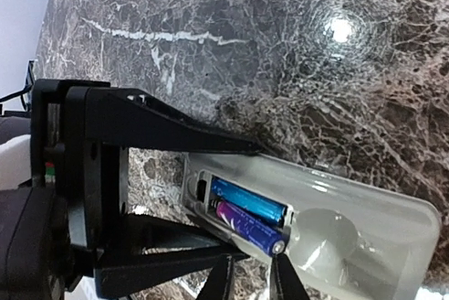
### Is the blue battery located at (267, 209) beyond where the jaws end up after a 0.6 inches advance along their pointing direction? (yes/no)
Yes.

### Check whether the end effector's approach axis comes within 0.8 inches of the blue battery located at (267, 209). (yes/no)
Yes.

